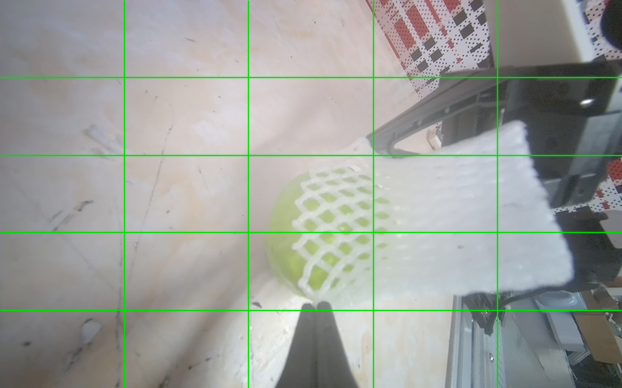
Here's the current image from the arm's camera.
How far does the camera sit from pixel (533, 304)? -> 56.0 cm or so.
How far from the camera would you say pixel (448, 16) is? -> The depth is 49.1 cm.
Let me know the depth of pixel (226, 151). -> Depth: 14.5 cm.
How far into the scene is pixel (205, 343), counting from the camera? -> Looks like 10.6 cm.
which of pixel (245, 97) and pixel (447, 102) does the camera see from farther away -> Looks like pixel (245, 97).
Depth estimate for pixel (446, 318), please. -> Approximately 26.5 cm.
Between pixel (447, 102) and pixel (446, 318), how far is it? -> About 25.1 cm apart.
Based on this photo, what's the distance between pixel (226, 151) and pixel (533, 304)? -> About 80.3 cm, straight-line.
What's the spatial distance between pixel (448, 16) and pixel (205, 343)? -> Approximately 68.3 cm.
